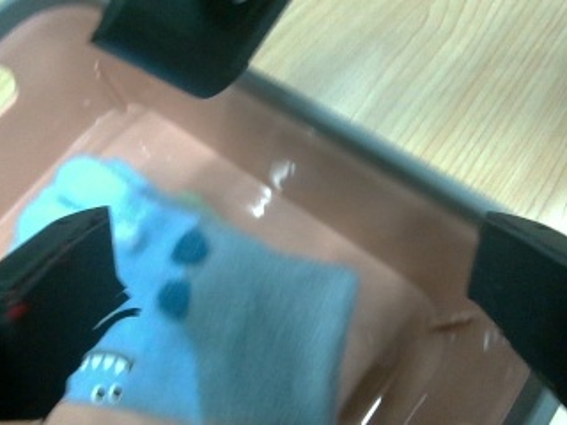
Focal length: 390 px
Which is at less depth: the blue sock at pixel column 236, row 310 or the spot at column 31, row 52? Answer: blue sock at pixel column 236, row 310
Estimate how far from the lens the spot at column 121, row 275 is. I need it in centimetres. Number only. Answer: 13.8
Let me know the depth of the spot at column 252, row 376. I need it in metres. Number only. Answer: 0.131
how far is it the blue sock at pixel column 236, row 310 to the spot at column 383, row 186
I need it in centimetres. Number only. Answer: 6.9
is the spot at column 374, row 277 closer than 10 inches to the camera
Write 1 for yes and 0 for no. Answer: 1
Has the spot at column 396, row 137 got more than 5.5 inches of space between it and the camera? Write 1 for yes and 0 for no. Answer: 1
